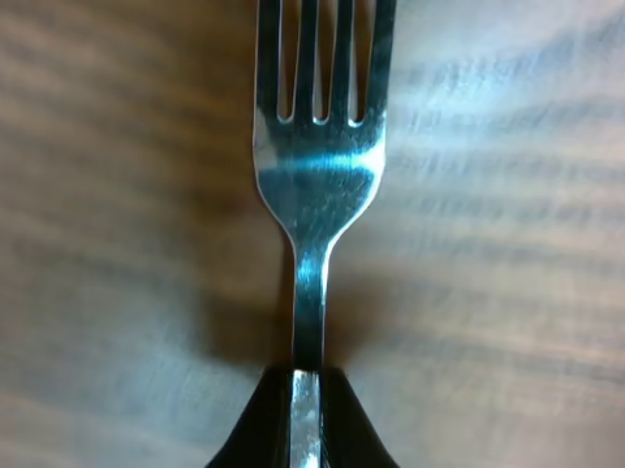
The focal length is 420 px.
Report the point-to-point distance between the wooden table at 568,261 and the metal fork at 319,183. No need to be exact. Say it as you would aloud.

two inches

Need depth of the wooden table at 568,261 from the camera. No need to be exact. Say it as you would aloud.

four inches

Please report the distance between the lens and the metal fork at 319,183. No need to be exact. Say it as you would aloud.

three inches

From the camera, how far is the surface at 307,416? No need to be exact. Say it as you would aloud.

four inches

